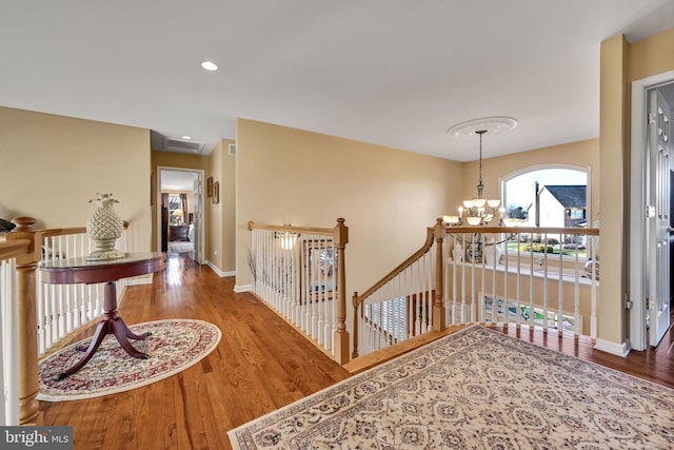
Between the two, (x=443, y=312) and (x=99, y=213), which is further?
(x=443, y=312)

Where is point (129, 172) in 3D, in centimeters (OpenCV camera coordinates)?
(-328, -83, 431)

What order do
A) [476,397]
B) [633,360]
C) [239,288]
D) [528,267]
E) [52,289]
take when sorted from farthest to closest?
[528,267], [239,288], [52,289], [633,360], [476,397]

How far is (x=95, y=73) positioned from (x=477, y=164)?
7.24 meters

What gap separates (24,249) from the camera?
1.06m

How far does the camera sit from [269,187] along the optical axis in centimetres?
424

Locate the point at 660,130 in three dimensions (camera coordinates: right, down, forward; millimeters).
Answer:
(2878, -842, 2428)

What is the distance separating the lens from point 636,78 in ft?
7.22

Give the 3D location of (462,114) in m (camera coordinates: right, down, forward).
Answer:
(1.77, -1.56, 3.84)

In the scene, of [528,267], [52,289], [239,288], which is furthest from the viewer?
[528,267]

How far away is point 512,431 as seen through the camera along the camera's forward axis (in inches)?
54.7

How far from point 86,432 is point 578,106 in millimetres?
5600

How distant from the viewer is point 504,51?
7.89ft

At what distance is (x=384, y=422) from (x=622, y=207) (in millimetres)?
2432

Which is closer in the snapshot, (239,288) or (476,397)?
(476,397)

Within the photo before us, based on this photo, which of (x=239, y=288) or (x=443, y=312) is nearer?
(x=443, y=312)

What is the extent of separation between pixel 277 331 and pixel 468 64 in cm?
316

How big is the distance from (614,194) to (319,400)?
2.71 meters

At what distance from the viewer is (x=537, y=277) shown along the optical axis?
200 inches

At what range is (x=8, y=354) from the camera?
101 cm

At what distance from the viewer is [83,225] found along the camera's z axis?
160 inches

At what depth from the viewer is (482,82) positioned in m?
2.96

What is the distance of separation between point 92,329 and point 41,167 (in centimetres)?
271
